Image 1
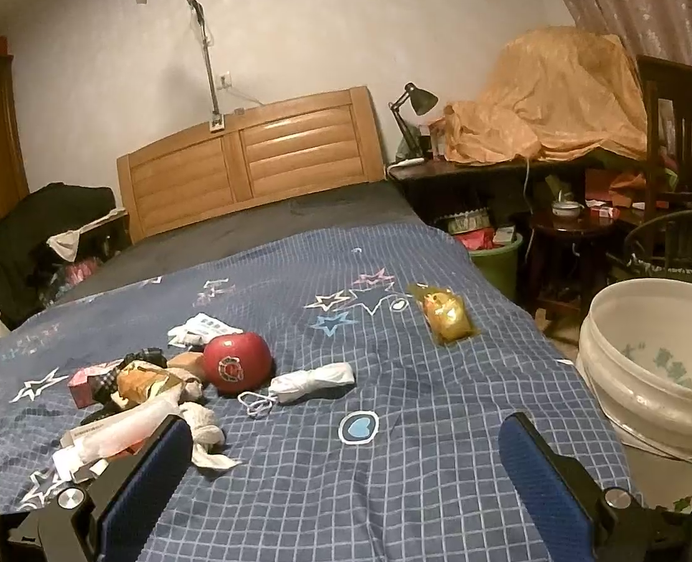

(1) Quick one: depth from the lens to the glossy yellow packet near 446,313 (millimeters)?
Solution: 415 millimetres
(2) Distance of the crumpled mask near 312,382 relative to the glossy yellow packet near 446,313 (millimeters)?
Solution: 165 millimetres
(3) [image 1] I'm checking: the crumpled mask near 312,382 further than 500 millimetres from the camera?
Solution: no
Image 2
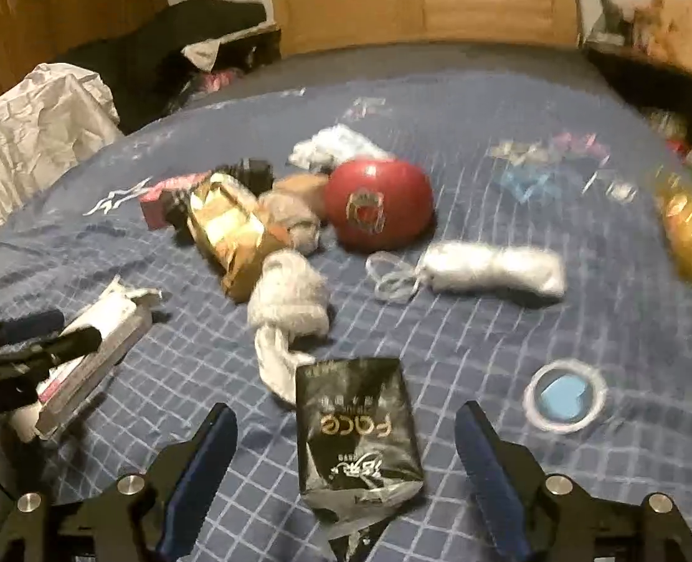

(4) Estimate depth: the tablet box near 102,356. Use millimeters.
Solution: 233 millimetres
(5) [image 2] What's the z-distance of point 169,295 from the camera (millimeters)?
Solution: 302 millimetres
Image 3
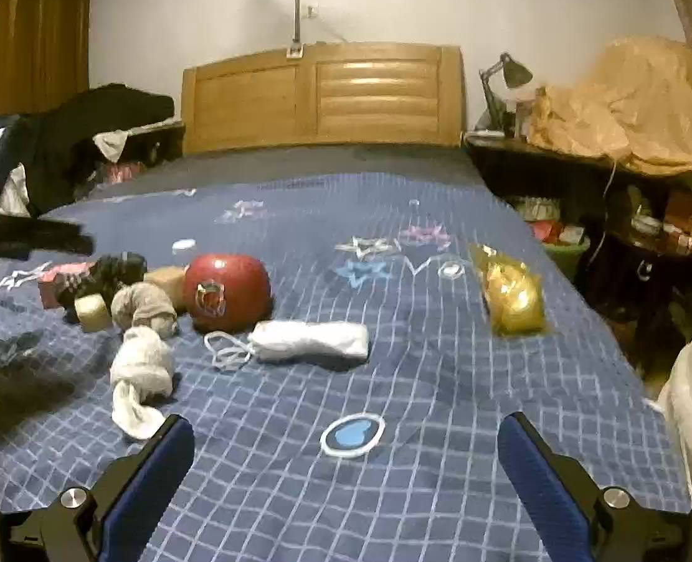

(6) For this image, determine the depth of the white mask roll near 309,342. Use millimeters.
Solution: 266 millimetres
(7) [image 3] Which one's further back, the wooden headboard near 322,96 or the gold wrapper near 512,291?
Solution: the wooden headboard
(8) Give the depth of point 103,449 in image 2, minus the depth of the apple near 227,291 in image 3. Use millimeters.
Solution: -122 millimetres
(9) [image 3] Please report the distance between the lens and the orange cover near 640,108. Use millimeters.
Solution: 1072 millimetres
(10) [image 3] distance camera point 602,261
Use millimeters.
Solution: 1074 millimetres
